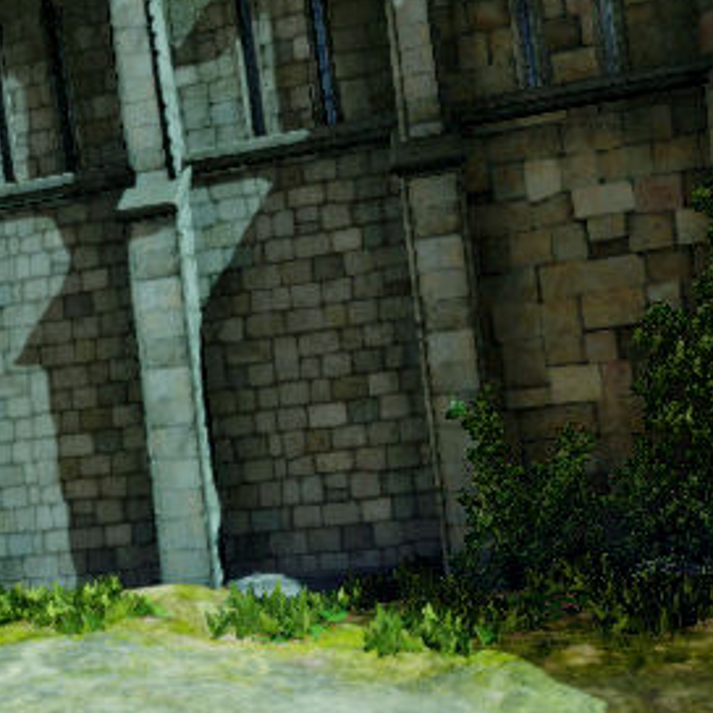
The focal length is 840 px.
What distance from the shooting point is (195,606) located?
9.52 m

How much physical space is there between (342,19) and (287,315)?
3.89 metres

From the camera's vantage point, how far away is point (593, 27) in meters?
10.5

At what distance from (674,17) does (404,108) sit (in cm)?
343

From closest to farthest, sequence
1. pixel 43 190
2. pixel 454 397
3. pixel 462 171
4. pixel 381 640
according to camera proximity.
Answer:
pixel 381 640
pixel 454 397
pixel 462 171
pixel 43 190

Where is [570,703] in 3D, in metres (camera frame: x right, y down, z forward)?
(1.61, 2.62, 6.17)

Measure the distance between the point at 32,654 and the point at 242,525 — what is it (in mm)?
3505

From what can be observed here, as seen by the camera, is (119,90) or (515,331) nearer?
(515,331)

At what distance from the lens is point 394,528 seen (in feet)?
34.3

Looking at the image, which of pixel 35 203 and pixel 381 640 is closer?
pixel 381 640

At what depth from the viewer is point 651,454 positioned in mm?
9693

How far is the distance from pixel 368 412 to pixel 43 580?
16.6 feet

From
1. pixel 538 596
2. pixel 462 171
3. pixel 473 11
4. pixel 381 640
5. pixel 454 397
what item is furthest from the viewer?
pixel 473 11

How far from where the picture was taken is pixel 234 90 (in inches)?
448

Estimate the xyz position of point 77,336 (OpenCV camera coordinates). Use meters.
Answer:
(-3.83, -0.24, 11.55)

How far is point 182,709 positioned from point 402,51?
26.1ft

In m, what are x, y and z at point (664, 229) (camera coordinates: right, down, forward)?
(3.71, -1.51, 10.22)

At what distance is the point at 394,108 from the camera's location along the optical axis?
10997 mm

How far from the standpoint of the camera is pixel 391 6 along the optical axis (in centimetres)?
1056

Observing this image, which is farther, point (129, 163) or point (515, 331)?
point (129, 163)

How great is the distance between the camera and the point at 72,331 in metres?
11.6

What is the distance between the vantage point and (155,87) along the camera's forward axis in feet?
36.5

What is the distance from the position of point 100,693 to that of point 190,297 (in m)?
5.55
